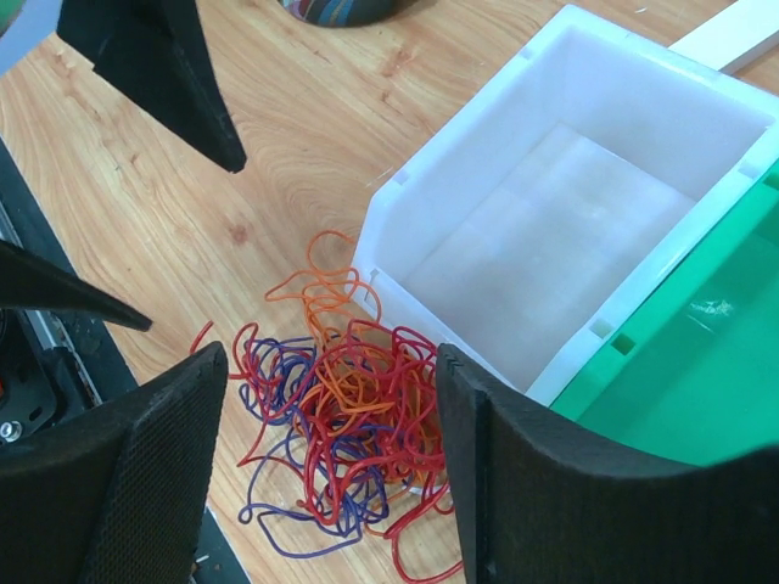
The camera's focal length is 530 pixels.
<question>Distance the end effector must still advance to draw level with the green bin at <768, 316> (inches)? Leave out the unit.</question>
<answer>2.9</answer>
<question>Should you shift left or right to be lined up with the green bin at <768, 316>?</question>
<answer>right</answer>
